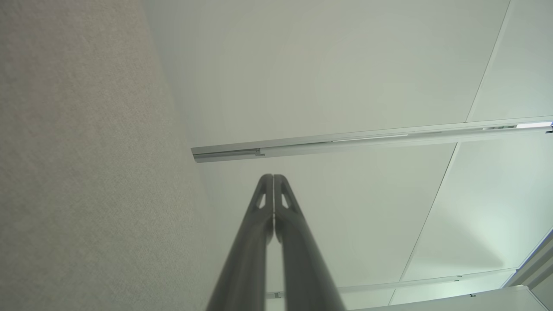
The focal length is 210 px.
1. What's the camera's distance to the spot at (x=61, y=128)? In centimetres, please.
16.0 centimetres
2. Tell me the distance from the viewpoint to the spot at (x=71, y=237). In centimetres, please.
16.0 centimetres
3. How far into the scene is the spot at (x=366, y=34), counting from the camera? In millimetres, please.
480 millimetres
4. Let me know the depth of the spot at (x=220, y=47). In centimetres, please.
48.5 centimetres
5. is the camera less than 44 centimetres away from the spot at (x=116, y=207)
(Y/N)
Y
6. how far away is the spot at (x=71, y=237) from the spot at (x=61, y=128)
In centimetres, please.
8.6 centimetres
